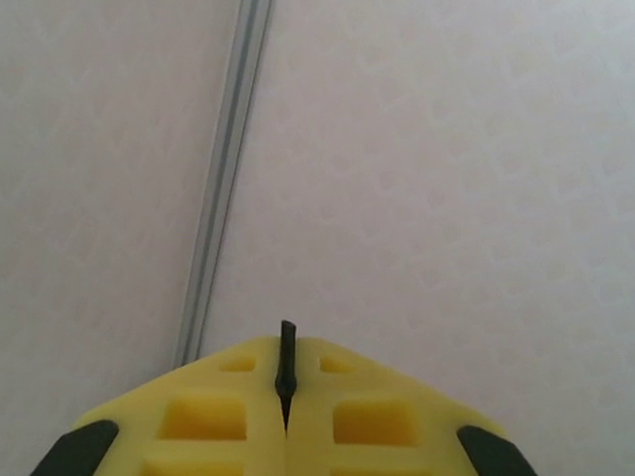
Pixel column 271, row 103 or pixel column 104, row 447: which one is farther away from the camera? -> Pixel column 271, row 103
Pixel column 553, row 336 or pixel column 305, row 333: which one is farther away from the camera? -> Pixel column 305, row 333
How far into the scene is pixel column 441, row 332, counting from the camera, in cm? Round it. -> Approximately 73 centimeters
